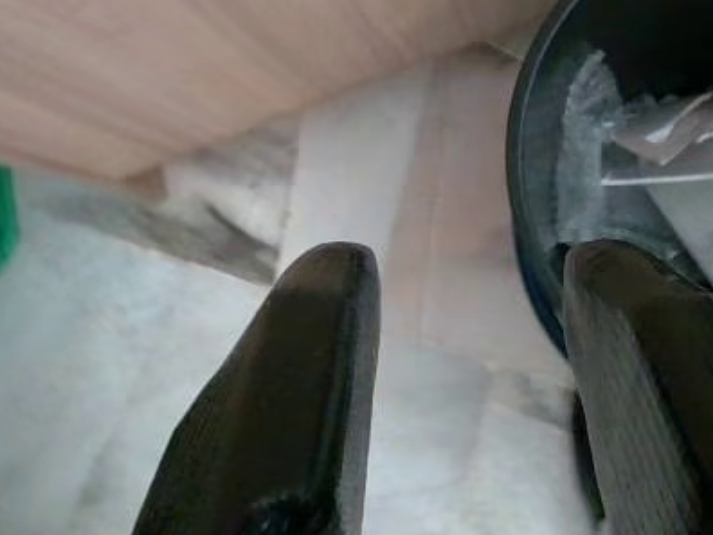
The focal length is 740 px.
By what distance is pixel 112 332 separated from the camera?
812mm

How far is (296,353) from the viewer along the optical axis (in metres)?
0.069

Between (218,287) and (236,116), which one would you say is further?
(218,287)

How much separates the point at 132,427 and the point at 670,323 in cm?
79.4

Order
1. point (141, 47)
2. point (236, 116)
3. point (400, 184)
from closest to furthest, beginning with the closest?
point (141, 47) → point (236, 116) → point (400, 184)

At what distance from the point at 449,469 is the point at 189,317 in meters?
0.306

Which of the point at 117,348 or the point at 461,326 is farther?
the point at 117,348

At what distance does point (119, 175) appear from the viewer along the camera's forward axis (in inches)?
27.68

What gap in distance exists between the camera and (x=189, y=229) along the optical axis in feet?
2.576

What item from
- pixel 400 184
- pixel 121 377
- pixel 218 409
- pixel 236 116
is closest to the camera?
pixel 218 409

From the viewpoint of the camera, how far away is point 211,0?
0.435 m

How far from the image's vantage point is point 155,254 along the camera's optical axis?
79.7 cm

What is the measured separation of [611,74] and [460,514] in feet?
1.350

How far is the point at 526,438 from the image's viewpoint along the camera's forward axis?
0.664m

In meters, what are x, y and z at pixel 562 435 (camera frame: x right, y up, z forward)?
(0.186, -0.150, 0.655)

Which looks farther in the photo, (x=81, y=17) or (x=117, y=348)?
(x=117, y=348)

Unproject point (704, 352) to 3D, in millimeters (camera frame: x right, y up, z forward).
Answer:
(32, -8, 64)

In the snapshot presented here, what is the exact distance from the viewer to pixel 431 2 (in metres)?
0.522

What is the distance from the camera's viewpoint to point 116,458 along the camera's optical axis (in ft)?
2.652

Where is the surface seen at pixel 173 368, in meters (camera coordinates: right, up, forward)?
(-0.187, -0.102, 0.784)

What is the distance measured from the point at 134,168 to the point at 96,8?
0.979 ft

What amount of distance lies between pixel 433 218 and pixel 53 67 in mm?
367

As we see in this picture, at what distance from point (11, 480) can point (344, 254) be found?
88.8cm
